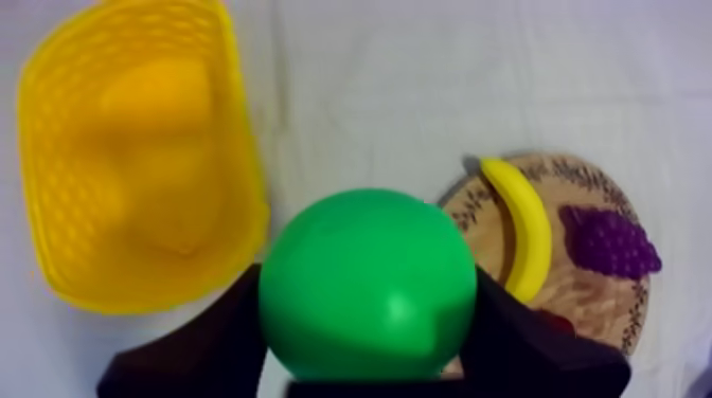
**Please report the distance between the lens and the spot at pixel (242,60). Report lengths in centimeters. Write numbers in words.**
Thirty-six centimetres

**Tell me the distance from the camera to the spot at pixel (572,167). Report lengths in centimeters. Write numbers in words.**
Forty centimetres

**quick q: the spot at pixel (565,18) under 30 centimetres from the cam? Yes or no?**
No

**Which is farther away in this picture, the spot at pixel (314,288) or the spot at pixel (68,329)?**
The spot at pixel (68,329)

